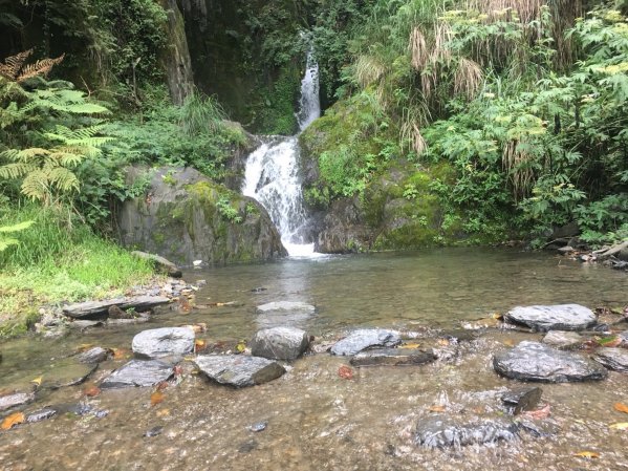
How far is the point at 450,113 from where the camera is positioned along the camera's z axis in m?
8.90

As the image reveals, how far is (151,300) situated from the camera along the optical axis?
167 inches

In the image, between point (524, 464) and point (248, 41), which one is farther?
point (248, 41)

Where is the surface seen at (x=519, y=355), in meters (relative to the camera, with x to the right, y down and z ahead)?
(1.16, 0.68, 2.45)

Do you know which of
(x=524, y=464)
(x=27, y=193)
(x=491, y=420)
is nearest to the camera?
(x=524, y=464)

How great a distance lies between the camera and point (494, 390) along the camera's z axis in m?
2.20

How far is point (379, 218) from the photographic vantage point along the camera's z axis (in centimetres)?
823

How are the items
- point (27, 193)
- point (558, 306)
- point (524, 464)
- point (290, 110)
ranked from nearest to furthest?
1. point (524, 464)
2. point (558, 306)
3. point (27, 193)
4. point (290, 110)

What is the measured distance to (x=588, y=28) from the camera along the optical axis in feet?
19.2

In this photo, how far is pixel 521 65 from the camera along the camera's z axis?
8.32m

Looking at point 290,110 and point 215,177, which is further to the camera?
point 290,110

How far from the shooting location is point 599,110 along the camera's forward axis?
6.20 meters

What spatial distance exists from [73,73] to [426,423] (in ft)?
31.2

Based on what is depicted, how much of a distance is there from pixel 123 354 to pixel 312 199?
628 cm

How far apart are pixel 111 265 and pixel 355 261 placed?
11.3 feet

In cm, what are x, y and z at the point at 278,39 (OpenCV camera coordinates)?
(-122, -669, 1475)

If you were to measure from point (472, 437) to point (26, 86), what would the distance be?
8.11 metres

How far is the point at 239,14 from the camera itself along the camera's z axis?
49.6ft

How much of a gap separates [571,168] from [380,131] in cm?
367

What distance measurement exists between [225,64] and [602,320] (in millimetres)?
14120

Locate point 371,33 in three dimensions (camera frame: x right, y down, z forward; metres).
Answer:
(1.49, -5.23, 11.17)

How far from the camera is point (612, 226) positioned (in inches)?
240

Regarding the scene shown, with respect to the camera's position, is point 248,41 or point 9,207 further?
point 248,41
